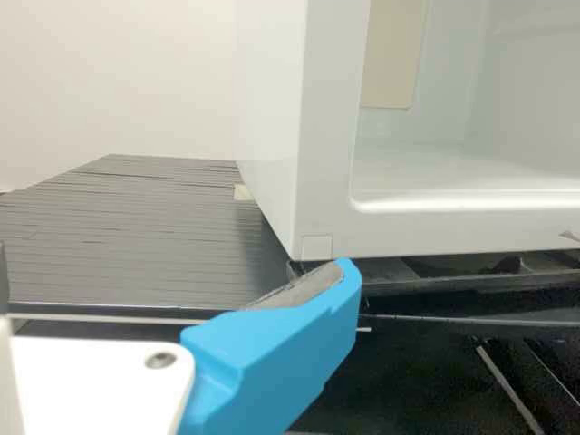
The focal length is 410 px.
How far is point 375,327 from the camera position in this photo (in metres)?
0.27

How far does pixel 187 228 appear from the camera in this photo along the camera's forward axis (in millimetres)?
406

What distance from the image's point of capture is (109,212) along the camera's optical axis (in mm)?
443

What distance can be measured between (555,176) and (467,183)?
4.24 inches

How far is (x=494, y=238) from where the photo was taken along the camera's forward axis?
264 mm

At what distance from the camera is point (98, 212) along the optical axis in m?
0.44

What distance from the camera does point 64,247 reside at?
34.9cm

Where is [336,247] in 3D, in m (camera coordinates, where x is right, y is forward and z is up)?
(0.028, 0.240, -0.018)

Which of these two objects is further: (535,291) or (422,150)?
(422,150)

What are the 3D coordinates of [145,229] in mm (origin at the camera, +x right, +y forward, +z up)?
(-140, 398, -12)

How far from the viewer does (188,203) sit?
49.0 centimetres

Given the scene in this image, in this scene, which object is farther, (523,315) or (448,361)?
(448,361)

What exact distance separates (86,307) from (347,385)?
238 millimetres

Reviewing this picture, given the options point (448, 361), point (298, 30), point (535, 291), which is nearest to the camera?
point (298, 30)

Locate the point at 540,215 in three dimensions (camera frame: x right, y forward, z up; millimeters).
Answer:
(162, 266, 1)

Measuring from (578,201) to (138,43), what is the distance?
0.80 meters

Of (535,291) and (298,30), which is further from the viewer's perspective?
(535,291)

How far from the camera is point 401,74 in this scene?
0.50 metres

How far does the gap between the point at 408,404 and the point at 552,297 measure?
0.15m

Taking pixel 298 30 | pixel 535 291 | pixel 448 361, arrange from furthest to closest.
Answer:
pixel 448 361 > pixel 535 291 > pixel 298 30

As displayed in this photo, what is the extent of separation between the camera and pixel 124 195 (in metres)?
0.51

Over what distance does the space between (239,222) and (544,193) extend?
27.3cm

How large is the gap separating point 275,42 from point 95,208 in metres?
0.29
